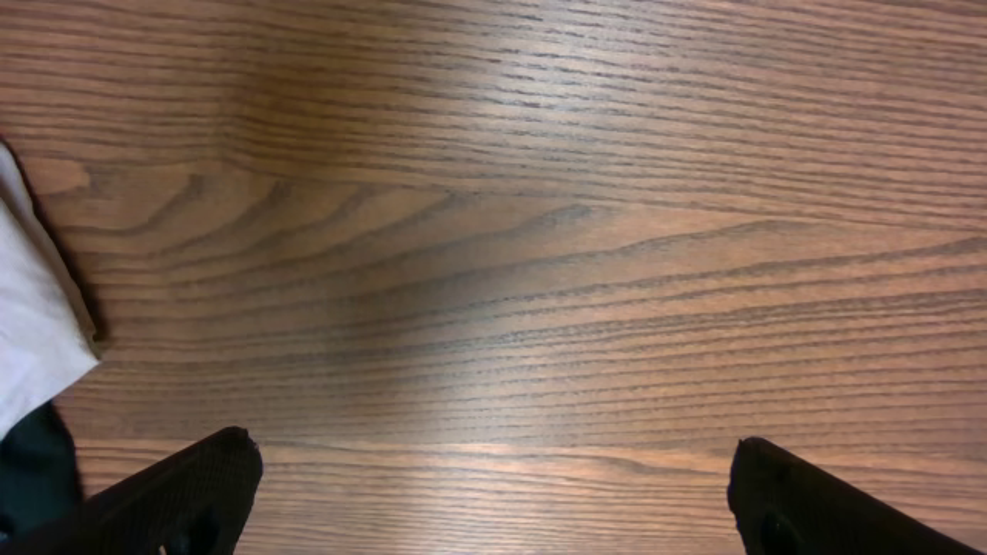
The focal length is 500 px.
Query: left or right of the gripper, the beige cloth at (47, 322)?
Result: left
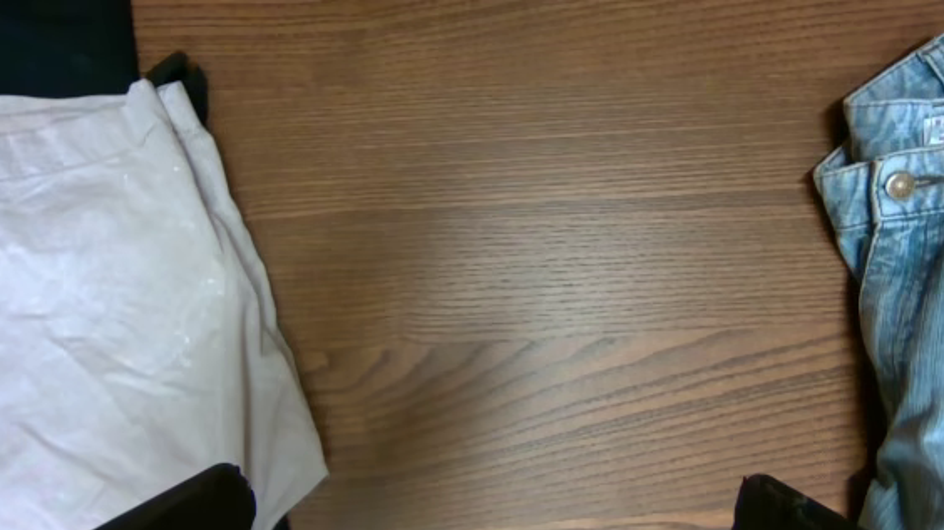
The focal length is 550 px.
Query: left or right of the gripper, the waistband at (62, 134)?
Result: left
